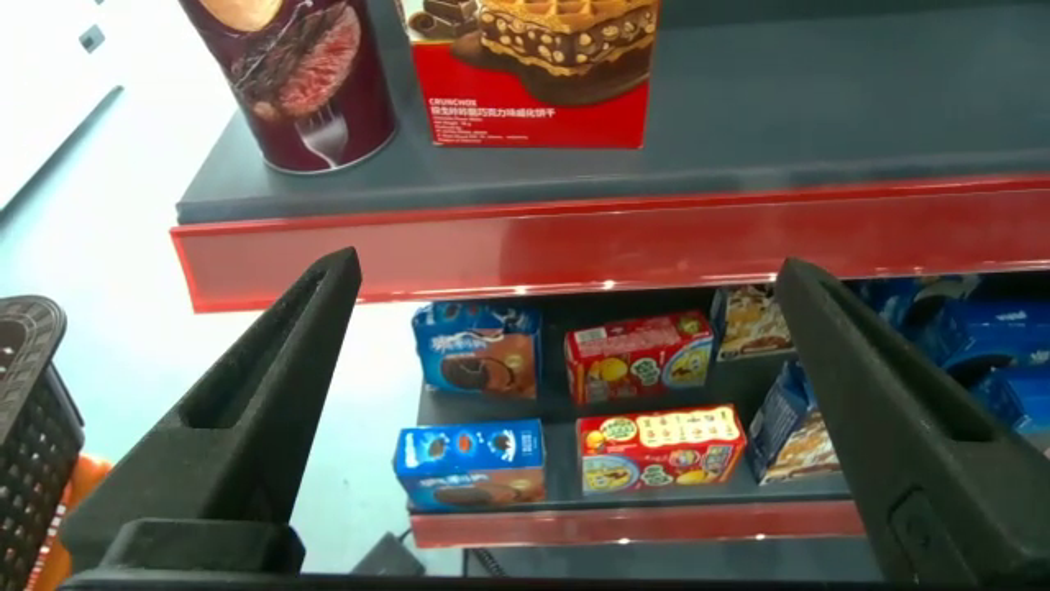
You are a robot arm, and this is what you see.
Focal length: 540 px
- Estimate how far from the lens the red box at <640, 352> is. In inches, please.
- Approx. 20.4in
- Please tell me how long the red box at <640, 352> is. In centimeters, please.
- Approx. 14.1cm
